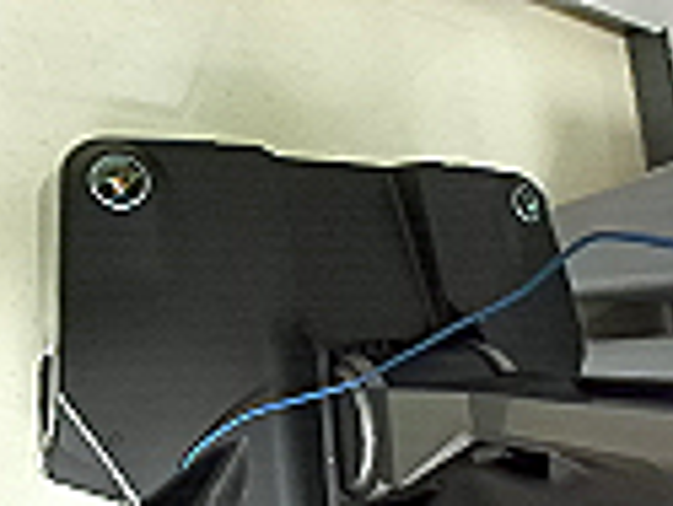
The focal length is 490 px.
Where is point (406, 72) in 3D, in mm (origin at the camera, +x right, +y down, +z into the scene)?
(148, -386, 1052)

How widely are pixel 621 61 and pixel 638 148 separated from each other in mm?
264

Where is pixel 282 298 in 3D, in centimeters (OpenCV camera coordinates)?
(-5.4, 4.6, 48.5)

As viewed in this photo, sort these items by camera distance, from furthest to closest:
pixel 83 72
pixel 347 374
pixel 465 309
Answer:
pixel 83 72
pixel 465 309
pixel 347 374

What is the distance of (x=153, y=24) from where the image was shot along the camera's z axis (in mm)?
810

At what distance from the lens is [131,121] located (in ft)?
2.49

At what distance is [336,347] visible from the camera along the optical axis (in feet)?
1.72

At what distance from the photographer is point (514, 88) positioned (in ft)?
3.94

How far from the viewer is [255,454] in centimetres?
42.8

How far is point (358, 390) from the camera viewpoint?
41.5cm

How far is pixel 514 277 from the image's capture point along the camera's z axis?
0.66 metres

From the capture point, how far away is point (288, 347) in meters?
0.46

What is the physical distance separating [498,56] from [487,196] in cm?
67.7

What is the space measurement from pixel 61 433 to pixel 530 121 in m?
1.17

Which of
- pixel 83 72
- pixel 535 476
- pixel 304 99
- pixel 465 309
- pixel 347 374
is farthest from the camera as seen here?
pixel 304 99

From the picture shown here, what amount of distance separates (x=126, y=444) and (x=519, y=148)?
1060 millimetres

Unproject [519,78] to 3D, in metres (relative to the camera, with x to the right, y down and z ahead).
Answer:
(0.446, -0.428, 1.218)

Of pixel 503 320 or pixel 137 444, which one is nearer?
pixel 137 444

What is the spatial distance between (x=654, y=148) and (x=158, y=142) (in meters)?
1.36

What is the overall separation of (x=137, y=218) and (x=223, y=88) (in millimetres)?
470

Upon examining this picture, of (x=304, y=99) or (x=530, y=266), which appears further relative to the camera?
(x=304, y=99)

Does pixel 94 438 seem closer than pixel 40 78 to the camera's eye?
Yes

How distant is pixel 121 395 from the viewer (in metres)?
0.41
